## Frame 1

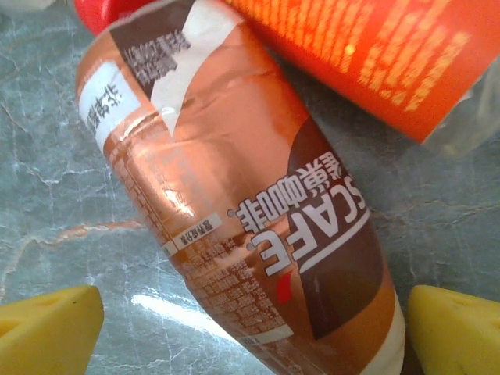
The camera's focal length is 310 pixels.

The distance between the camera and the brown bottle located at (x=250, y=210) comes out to 72 mm.
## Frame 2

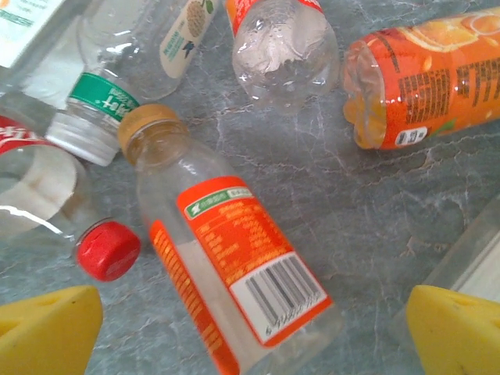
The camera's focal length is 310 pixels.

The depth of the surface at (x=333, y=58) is 178 mm.
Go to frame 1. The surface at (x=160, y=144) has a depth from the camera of 73 mm.
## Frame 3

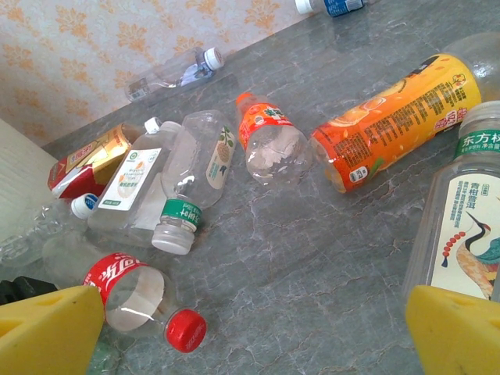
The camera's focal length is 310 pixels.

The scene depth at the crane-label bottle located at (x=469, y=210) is 175 mm.
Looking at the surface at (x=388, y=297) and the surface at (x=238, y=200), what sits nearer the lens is the surface at (x=388, y=297).
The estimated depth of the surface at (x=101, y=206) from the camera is 360 mm.
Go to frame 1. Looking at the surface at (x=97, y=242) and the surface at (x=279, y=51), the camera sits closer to the surface at (x=279, y=51).
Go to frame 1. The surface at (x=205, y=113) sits 73 mm from the camera.
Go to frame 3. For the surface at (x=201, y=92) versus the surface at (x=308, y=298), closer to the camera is the surface at (x=308, y=298).
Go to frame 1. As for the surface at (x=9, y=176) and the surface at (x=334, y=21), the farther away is the surface at (x=9, y=176).
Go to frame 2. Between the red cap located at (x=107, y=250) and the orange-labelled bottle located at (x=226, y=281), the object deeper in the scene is the red cap.
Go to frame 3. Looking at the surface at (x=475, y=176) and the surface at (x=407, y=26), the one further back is the surface at (x=407, y=26).
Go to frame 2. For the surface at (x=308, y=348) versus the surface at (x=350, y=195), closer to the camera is the surface at (x=308, y=348).
